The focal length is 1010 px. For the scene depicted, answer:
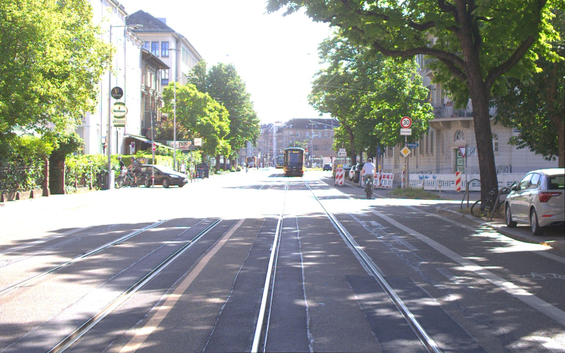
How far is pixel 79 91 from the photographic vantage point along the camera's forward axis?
37.4 metres

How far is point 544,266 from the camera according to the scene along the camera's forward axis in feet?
51.8

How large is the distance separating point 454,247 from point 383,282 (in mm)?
6240

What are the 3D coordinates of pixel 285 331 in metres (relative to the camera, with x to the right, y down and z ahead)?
(0.05, 1.44, 9.25)

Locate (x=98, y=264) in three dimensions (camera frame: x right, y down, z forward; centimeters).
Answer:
(-271, 134, 1497)

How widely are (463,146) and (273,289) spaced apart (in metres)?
56.1

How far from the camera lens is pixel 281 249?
58.7ft

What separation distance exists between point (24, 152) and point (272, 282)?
25.6m

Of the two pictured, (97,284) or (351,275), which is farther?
(351,275)

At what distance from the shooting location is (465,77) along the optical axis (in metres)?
31.1

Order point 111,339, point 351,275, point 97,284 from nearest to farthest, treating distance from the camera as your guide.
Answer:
point 111,339
point 97,284
point 351,275

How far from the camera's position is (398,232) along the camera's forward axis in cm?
2222

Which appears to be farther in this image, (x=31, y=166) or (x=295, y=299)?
(x=31, y=166)

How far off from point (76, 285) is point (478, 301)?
488 centimetres

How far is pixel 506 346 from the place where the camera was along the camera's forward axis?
8.57 metres

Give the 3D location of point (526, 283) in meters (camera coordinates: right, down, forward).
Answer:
(3.27, 1.46, 13.42)

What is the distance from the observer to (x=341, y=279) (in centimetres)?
1336

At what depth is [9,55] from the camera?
32429mm

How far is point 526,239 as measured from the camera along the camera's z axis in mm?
21998

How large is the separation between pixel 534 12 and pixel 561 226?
9664 mm

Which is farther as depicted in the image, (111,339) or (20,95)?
(20,95)

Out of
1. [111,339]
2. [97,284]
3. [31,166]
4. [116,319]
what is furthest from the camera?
[31,166]

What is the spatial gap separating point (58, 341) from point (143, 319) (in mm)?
1308
